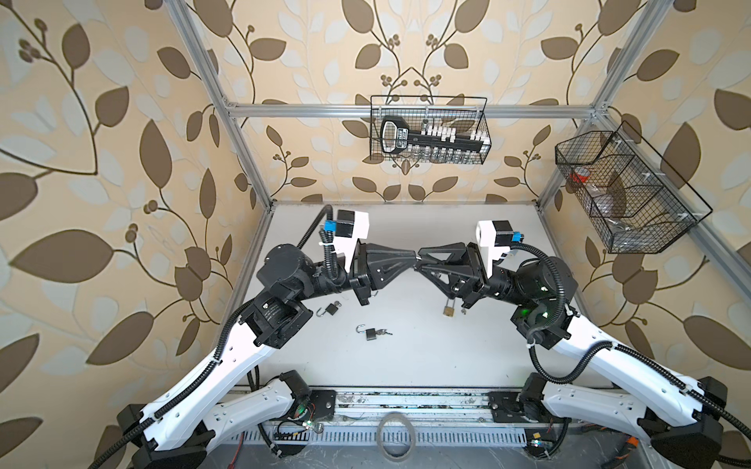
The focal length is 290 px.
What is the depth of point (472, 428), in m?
0.721
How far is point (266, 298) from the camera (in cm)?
45.7
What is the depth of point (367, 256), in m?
0.454
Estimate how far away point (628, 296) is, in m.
0.835
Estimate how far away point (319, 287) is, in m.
0.458
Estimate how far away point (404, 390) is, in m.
0.784
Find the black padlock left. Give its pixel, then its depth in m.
(332, 308), 0.934 m
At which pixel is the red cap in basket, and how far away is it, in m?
(581, 174), 0.890 m
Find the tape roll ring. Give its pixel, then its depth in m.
(401, 417), 0.752 m
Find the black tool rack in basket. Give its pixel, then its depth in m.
(396, 138), 0.866 m
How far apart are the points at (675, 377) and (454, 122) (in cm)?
82.2
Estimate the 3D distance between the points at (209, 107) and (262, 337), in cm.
79.9
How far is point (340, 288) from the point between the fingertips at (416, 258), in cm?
13.1
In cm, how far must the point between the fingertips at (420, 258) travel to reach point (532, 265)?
17.2
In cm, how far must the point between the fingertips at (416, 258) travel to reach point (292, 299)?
20.2
